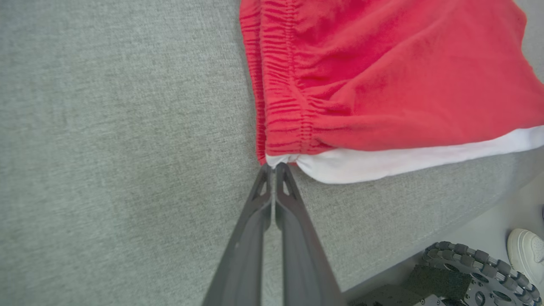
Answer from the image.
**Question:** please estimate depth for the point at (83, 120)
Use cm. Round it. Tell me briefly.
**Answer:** I'd estimate 9 centimetres.

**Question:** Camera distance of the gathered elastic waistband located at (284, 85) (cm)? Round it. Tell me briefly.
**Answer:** About 11 centimetres from the camera.

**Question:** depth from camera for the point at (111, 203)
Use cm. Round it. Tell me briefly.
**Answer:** Maybe 9 centimetres.

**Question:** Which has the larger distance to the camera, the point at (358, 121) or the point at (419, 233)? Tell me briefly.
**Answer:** The point at (419, 233) is the farther one.

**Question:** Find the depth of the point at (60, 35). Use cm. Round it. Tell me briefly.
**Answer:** I'd say 10 centimetres.

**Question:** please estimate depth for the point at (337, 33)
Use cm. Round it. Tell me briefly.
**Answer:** Depth: 13 centimetres.

